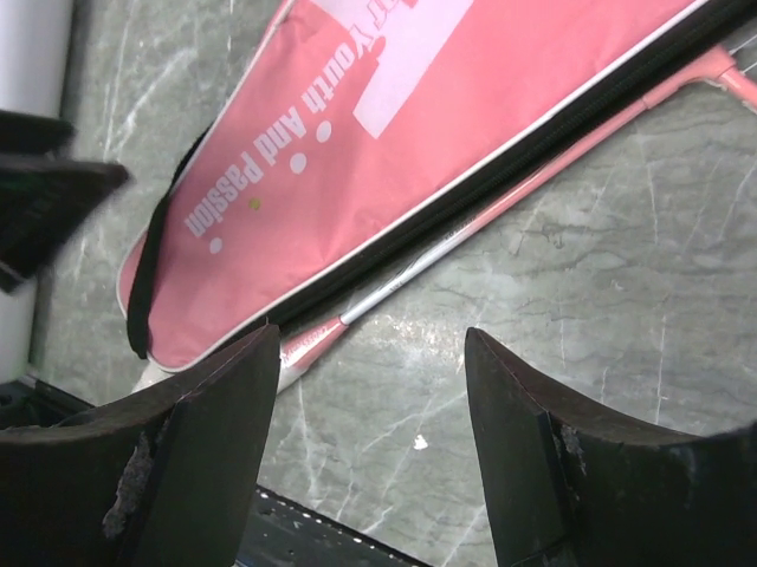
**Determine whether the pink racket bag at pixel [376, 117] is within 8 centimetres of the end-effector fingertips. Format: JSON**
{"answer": false}

